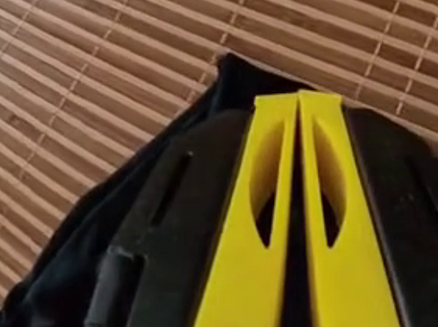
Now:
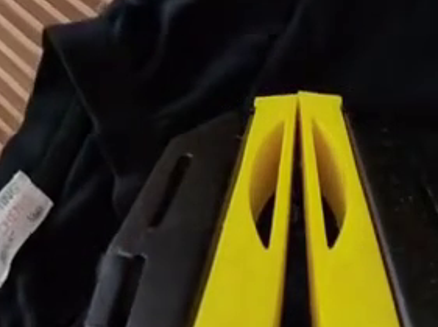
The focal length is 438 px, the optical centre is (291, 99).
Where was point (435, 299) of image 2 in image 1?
on the gripper
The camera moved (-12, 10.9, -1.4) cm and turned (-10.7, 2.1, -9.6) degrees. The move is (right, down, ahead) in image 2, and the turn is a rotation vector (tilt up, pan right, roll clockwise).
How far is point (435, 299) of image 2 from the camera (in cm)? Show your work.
In image 1: it moves with the camera, so can't triangulate
Depth by eye ≈ 6.8 cm
